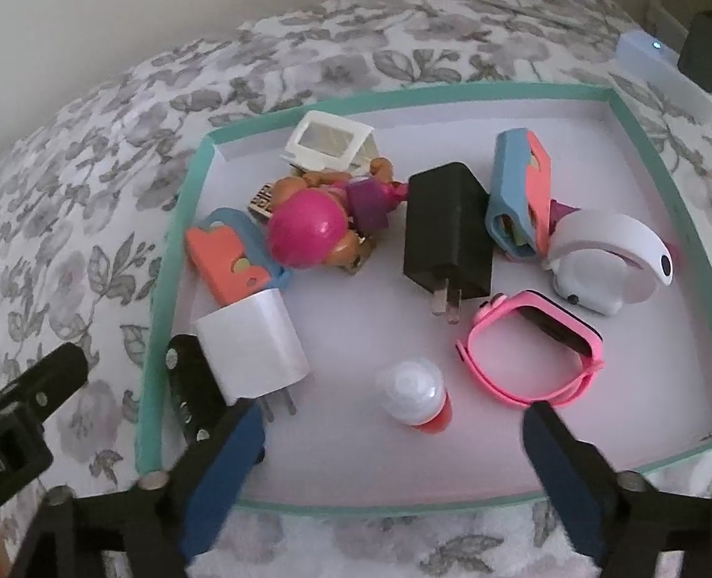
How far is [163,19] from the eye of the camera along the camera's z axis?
0.410 m

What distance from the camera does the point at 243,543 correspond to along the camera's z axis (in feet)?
0.505

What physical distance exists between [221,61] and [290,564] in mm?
459

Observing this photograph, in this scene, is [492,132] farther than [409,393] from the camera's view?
Yes

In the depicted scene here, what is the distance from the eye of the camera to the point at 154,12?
15.62 inches

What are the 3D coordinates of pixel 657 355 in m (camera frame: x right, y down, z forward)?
(0.150, 0.033, 0.145)

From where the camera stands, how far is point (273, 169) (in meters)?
0.249

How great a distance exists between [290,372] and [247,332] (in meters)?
0.025

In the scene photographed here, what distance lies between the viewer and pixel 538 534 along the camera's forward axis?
0.128 m

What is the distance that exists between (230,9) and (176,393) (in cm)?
51.6

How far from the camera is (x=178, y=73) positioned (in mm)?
378

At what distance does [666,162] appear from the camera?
0.630 feet

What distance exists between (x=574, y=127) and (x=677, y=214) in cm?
9.8

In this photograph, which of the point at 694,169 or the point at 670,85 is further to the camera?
the point at 670,85

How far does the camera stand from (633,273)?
0.152m

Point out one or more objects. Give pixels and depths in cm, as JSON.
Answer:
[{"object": "orange-and-blue case", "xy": [228, 252], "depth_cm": 20.0}, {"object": "teal-rimmed tray", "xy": [178, 234], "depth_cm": 21.3}, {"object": "upright blue-and-orange case", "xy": [519, 194], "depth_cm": 15.9}, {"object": "pink-headed doll", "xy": [314, 228], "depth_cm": 15.9}, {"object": "small white-and-red capsule", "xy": [416, 398], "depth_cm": 9.7}, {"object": "pink watch", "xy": [534, 351], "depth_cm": 16.3}]

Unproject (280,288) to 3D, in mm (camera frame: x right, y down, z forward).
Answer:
(-39, -1, 196)

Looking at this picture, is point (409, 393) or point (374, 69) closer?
point (409, 393)
